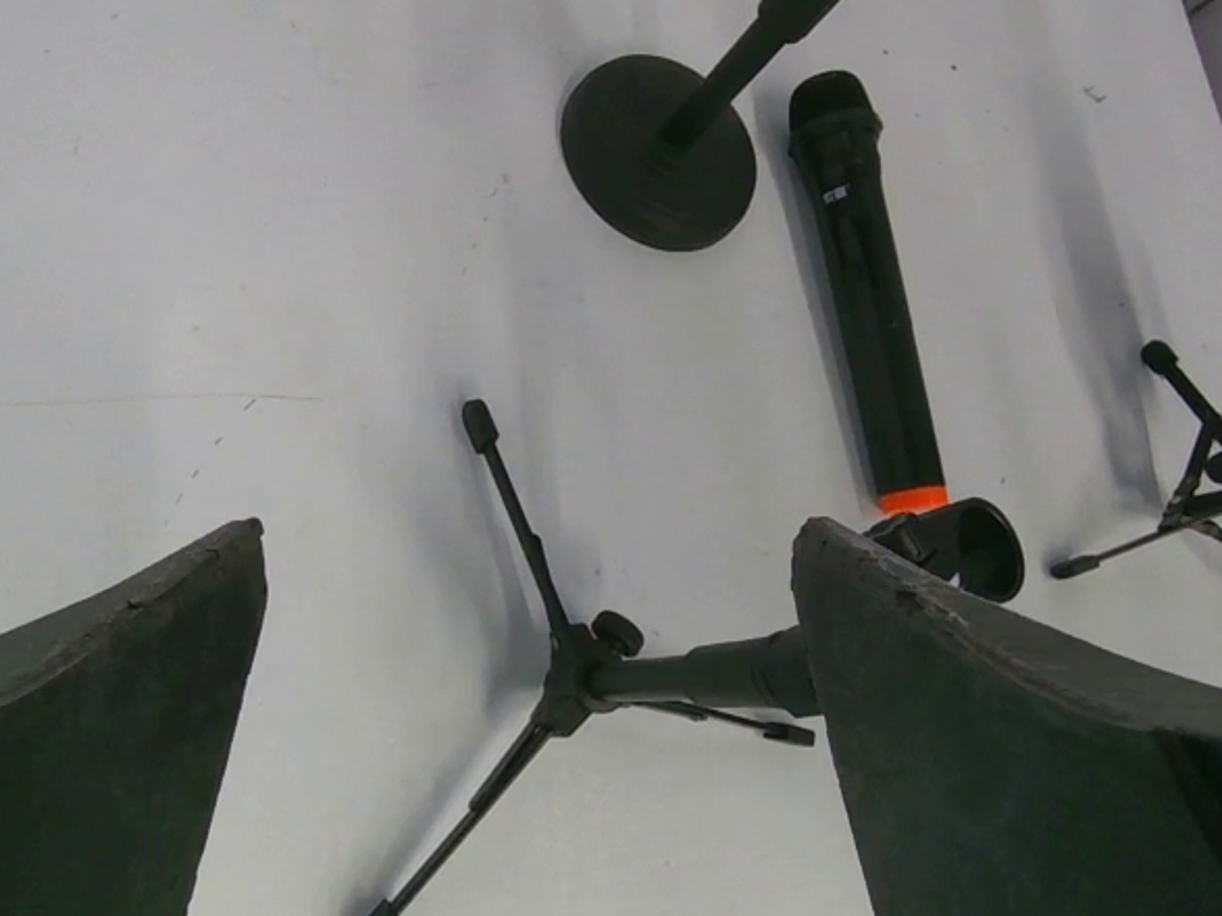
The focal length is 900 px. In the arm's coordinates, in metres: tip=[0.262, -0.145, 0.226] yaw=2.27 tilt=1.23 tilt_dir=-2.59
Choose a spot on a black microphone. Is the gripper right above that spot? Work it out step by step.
Black microphone: pixel (833, 123)
Spot straight below the gripper: (320, 655)
Offset right in the image ≈ 0.241 m
Offset up in the image ≈ 0.278 m
Image right, in the arm's axes = (cos(yaw), sin(yaw)) = (cos(2.27), sin(2.27)) = (-0.644, 0.765)
Image up, in the arm's axes = (-sin(yaw), cos(yaw)) = (-0.765, -0.644)
Move = offset right × image right + offset up × image up = 0.241 × (-0.644, 0.765) + 0.278 × (-0.765, -0.644) = (-0.368, 0.005) m
Goal = tip + move = (0.262, -0.145) + (-0.368, 0.005) = (-0.106, -0.140) m
Distance to move = √((-0.368)² + 0.005²) = 0.368 m
Lined up (within 0.02 m)? 0.368 ≥ 0.02, so no
